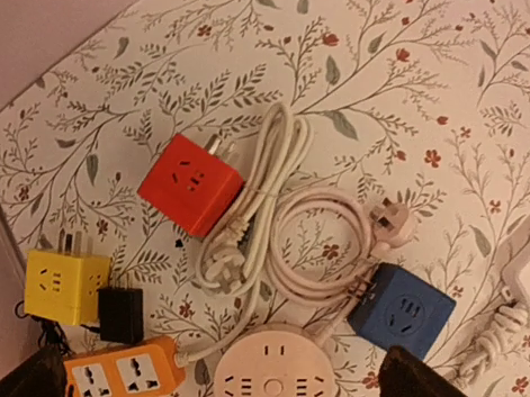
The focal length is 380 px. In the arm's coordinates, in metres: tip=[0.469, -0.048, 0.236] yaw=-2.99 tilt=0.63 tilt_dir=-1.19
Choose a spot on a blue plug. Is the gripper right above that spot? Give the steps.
Blue plug: at (403, 313)
Spot straight below the gripper: (268, 283)
Offset right in the picture ≈ 0.102 m
Offset up in the picture ≈ -0.019 m
Picture right, in the arm's axes = (cos(yaw), sin(yaw)) = (cos(-2.99), sin(-2.99)) = (-0.989, -0.151)
Picture up, in the arm's axes = (-sin(yaw), cos(yaw)) = (0.151, -0.989)
Move = offset right · picture right + offset up · picture up = 0.102 · (-0.989, -0.151) + (-0.019) · (0.151, -0.989) = (-0.104, 0.003) m
Goal = tip + move = (0.469, -0.048) + (-0.104, 0.003) = (0.365, -0.045) m
Length of the move = √((-0.104)² + 0.003²) = 0.104 m
Lined up (within 0.02 m)? 0.104 ≥ 0.02, so no
